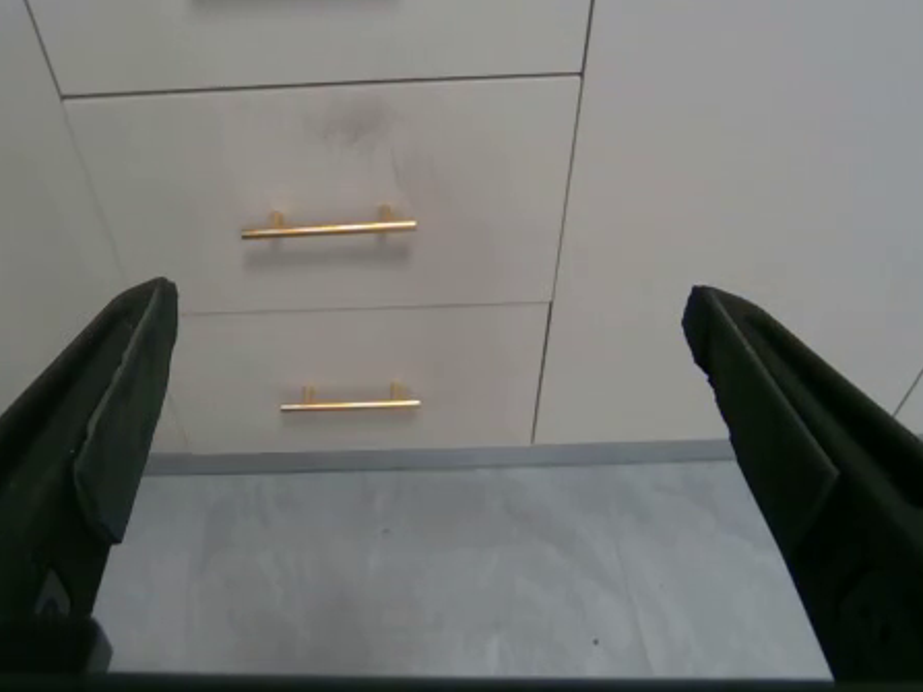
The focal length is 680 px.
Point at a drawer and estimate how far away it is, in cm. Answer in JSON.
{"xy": [164, 19], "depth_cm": 47.4}
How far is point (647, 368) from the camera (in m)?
0.715
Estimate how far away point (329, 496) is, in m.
0.862
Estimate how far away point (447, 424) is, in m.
0.777
